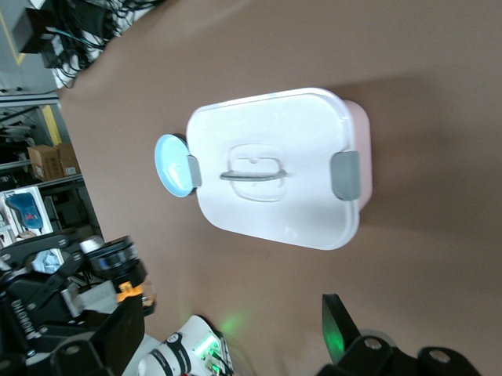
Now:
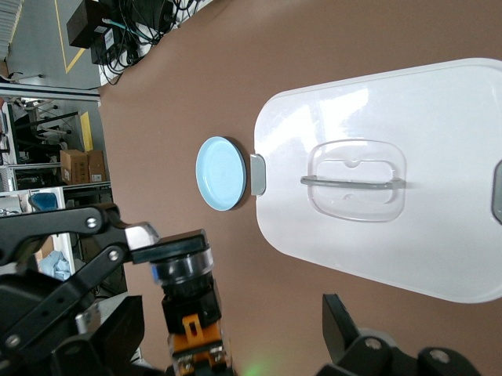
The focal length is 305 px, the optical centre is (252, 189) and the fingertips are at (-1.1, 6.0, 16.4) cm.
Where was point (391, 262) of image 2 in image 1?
[286, 228]
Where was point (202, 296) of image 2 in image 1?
[130, 271]
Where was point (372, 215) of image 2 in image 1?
[270, 197]
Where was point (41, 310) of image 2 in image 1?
[43, 290]
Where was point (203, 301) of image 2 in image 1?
[131, 274]
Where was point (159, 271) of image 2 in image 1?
[105, 261]
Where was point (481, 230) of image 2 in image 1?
[328, 202]
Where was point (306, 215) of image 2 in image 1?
[231, 200]
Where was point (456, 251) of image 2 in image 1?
[318, 217]
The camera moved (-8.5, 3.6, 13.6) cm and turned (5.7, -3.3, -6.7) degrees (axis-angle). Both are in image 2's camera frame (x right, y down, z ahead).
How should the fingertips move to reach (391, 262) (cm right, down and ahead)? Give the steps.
Same point in image 1: (286, 228)
Lens distortion: small
Corrected for the turn = (286, 228) rotated by (-5.7, 3.3, 6.7) degrees = (298, 265)
Parallax in x = 298 − 391 = -93 px
Pixels from centre = 298 − 252 = 46 px
Depth = (focal length × move right − pixels from centre × move ahead) ÷ parallax = (305 × (-8.5) − 46 × 13.6) ÷ (-93) = (-2592.5 − 625.6) ÷ (-93) = -3218.1 ÷ (-93) = 34.6 cm
Right of the camera = (x − centre x) × depth ÷ focal length = (391 − 252) × 34.6 ÷ 305 = 15.8 cm
Down from the camera = (y − centre y) × depth ÷ focal length = (262 − 189) × 34.6 ÷ 305 = 8.3 cm
Offset = (right, down, depth) − fingertips = (15.8, 8.3, 34.6) − (-1.1, 6.0, 16.4) = (16.9, 2.3, 18.2) cm
Would the fingertips close on that exact spot? no
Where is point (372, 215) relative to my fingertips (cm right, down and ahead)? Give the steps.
Same point in image 1: (270, 197)
Lens distortion: small
Corrected for the turn = (270, 197) rotated by (-5.7, 3.3, 6.7) degrees = (285, 231)
Parallax in x = 285 − 372 = -87 px
Pixels from centre = 285 − 252 = 33 px
Depth = (focal length × move right − pixels from centre × move ahead) ÷ parallax = (305 × (-8.5) − 33 × 13.6) ÷ (-87) = (-2592.5 − 448.8) ÷ (-87) = -3041.3 ÷ (-87) = 35.0 cm
Right of the camera = (x − centre x) × depth ÷ focal length = (372 − 252) × 35.0 ÷ 305 = 13.8 cm
Down from the camera = (y − centre y) × depth ÷ focal length = (215 − 189) × 35.0 ÷ 305 = 3.0 cm
Offset = (right, down, depth) − fingertips = (13.8, 3.0, 35.0) − (-1.1, 6.0, 16.4) = (14.9, -3.0, 18.6) cm
Would the fingertips close on that exact spot? no
